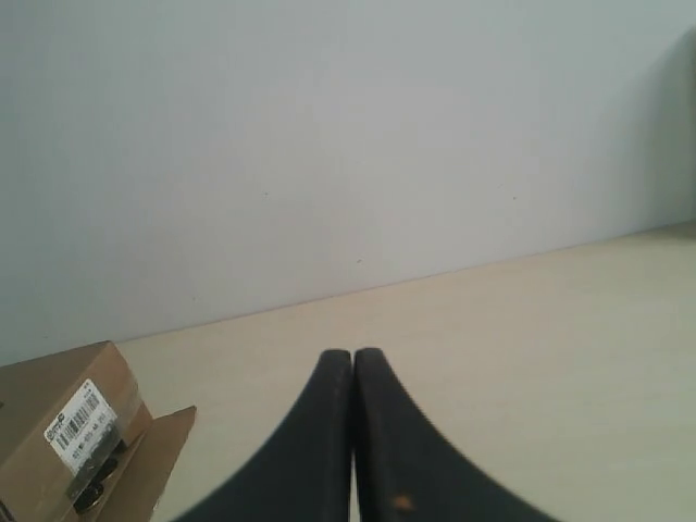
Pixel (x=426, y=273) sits seventy-two centimetres from the camera.
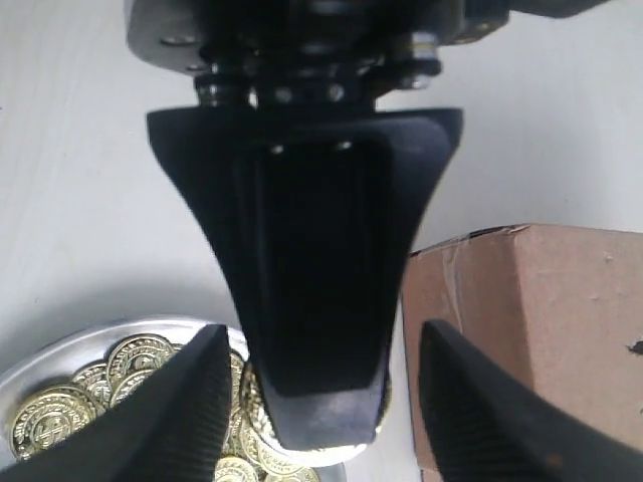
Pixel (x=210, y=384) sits ten centimetres from the camera.
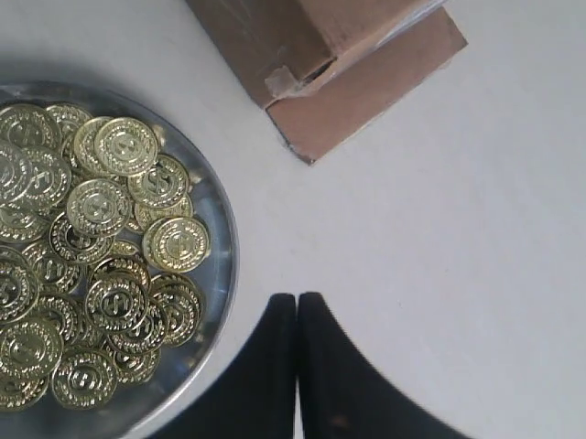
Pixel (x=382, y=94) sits thirty-five centimetres from the camera.
